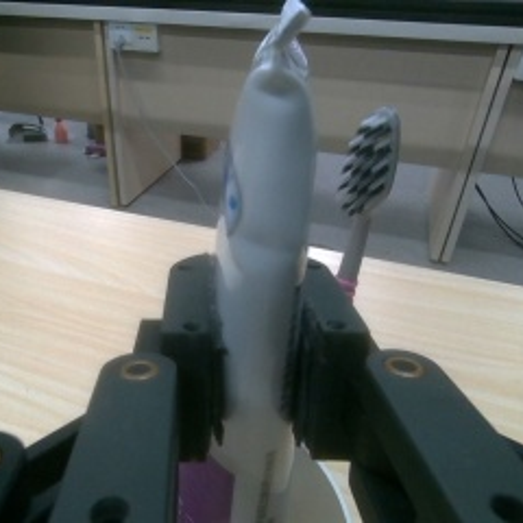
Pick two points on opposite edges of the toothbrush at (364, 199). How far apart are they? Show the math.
Real size: about 1.2 cm
Opposite edges: (339, 194), (380, 203)
Size in the image = sqrt((380 - 339)^2 + (203 - 194)^2) = 42 px
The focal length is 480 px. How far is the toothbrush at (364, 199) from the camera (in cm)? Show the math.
Distance = focal length * real size / size in the image = 480 * 1.2 / 42 = 13.7 cm
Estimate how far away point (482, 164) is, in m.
1.395
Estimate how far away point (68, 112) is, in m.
1.742
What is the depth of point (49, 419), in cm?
27.0
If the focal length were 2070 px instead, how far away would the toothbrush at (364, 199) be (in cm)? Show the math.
Distance = focal length * real size / size in the image = 2070 * 1.2 / 42 = 59.1 cm
